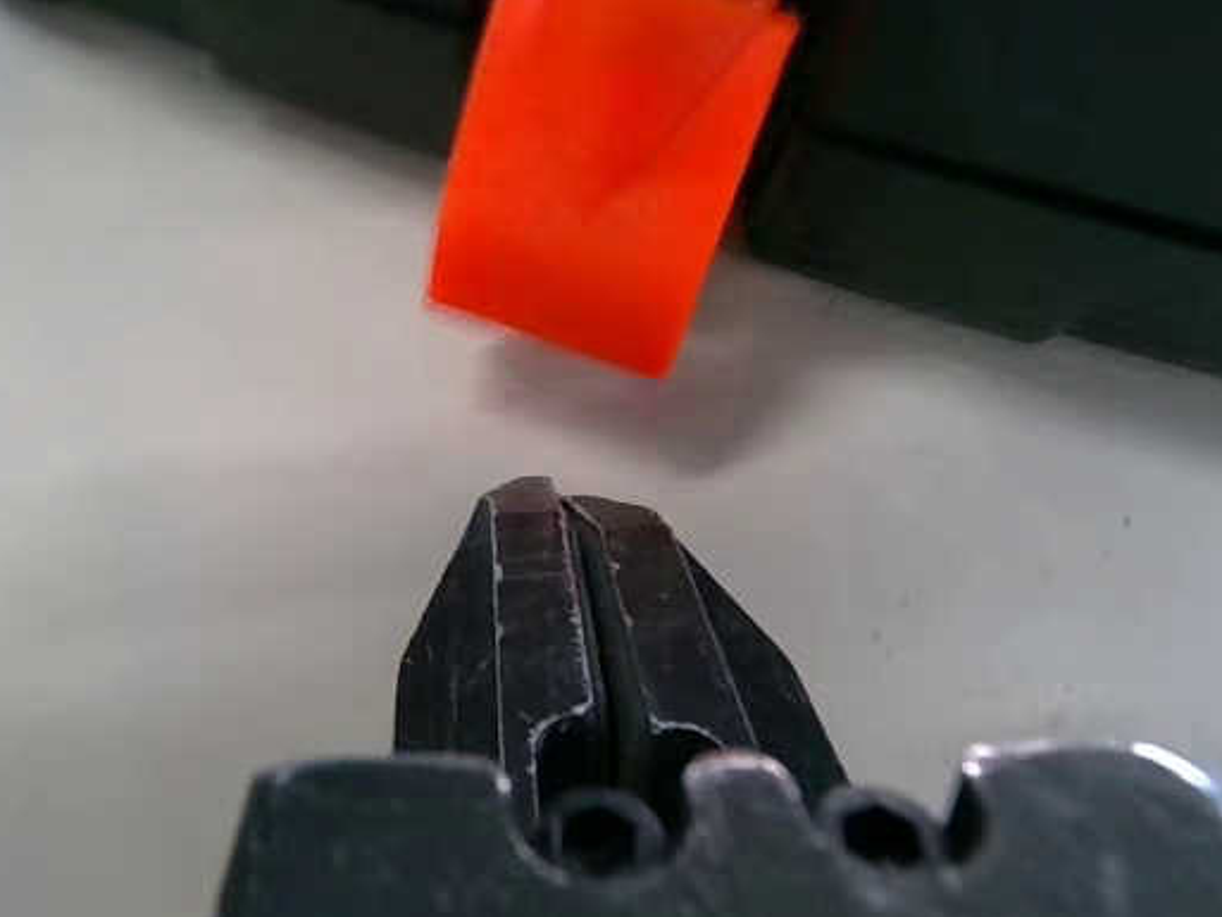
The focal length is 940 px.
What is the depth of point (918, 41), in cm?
8.2
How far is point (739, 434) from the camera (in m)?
0.12
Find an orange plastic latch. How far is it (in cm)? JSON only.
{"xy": [630, 65], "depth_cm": 8.4}
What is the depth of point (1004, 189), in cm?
9.2
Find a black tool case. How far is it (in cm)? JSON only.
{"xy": [1015, 146], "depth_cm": 8.8}
